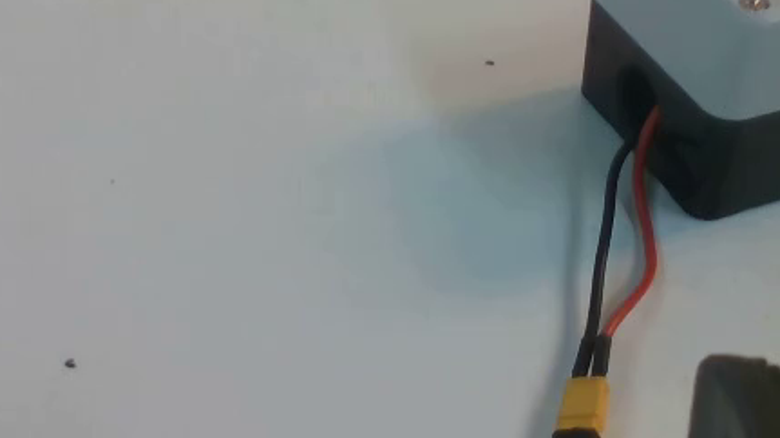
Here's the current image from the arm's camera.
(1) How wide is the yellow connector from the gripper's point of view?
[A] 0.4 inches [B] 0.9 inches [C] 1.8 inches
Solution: A
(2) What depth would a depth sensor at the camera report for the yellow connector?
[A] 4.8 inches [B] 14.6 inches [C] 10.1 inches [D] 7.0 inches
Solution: C
